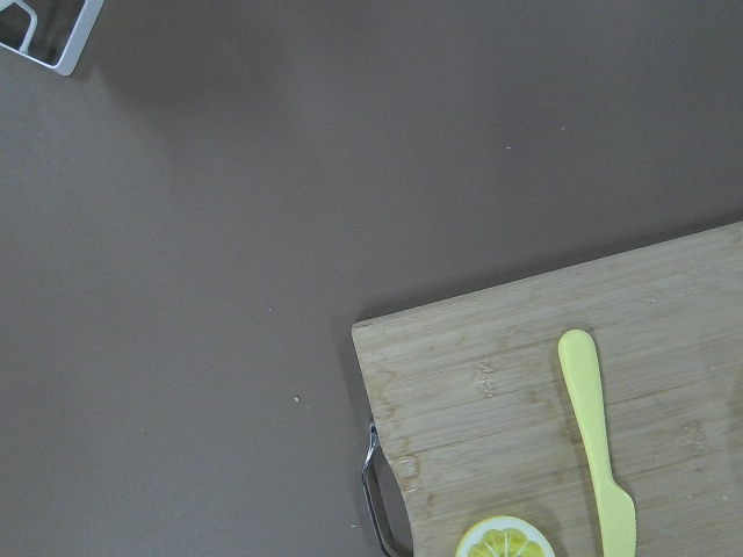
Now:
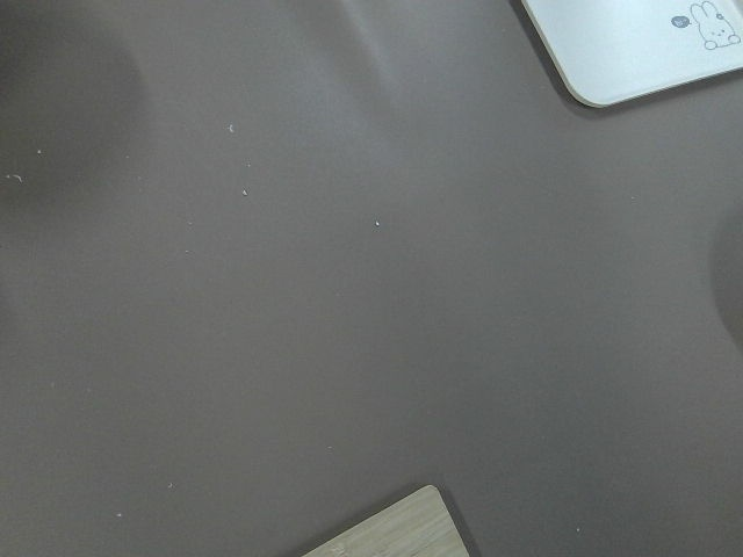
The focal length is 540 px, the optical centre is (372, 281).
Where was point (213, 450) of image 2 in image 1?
[616, 98]
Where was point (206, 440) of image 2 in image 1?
[610, 85]
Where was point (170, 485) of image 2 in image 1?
[565, 127]
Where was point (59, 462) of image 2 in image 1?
[457, 79]
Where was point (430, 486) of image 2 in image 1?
out of view
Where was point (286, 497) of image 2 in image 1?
[688, 166]
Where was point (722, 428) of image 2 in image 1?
out of view
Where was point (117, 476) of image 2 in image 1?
[513, 105]
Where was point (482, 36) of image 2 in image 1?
out of view
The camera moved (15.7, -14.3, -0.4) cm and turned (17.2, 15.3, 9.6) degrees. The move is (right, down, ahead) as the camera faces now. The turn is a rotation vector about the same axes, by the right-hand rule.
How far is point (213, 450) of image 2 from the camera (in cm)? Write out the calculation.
Match in image 1: (616, 98)
Lens distortion: small
Corrected for the turn = (616, 98) rotated by (-17.2, -15.3, -9.6) degrees = (432, 252)
Shift in x = 432 − 213 = 219 px
Pixels from centre = 432 − 372 = 60 px
Depth = (focal length × move right − pixels from centre × move ahead) ÷ shift = (540 × 15.7 − 60 × (-0.4)) ÷ 219 = (8478 − (-24)) ÷ 219 = 8502 ÷ 219 = 38.8 cm
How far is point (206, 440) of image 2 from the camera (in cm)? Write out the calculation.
Match in image 1: (610, 85)
Lens distortion: small
Corrected for the turn = (610, 85) rotated by (-17.2, -15.3, -9.6) degrees = (425, 242)
Shift in x = 425 − 206 = 219 px
Pixels from centre = 425 − 372 = 53 px
Depth = (focal length × move right − pixels from centre × move ahead) ÷ shift = (540 × 15.7 − 53 × (-0.4)) ÷ 219 = (8478 − (-21.2)) ÷ 219 = 8499.2 ÷ 219 = 38.8 cm
